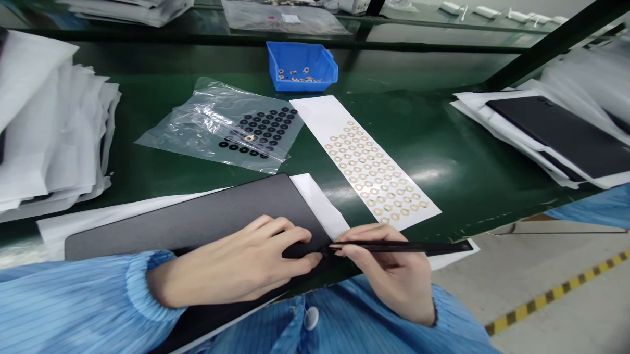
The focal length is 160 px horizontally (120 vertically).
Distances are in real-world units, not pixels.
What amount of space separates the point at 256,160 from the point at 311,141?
0.102 meters

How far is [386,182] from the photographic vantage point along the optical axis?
261 millimetres

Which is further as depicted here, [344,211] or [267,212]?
[344,211]

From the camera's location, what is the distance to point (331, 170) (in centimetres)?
24.7

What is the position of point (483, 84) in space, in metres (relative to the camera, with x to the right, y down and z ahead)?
(0.433, -0.319, 0.468)

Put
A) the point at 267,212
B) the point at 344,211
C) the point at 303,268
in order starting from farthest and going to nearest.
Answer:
the point at 344,211, the point at 267,212, the point at 303,268

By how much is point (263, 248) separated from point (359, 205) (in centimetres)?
14.6

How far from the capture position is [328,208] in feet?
0.691

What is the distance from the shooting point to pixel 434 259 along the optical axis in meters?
0.677

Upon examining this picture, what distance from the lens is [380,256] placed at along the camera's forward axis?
0.184 meters

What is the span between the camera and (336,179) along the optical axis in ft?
0.792

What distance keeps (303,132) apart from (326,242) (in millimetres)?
220

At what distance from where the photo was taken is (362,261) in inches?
5.89

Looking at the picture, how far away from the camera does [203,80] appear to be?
0.253m

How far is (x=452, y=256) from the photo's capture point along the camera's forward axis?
69.5cm

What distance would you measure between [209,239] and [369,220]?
19.3 cm

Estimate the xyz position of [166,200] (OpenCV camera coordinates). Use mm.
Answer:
(-173, 36, 170)

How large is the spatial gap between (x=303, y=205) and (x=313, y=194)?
2.6cm

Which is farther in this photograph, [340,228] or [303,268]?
[340,228]

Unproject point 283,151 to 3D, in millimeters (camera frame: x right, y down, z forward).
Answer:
(-50, -52, 245)

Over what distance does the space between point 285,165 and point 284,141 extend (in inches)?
2.33

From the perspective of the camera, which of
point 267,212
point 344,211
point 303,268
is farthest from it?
point 344,211

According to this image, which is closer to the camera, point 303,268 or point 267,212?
point 303,268
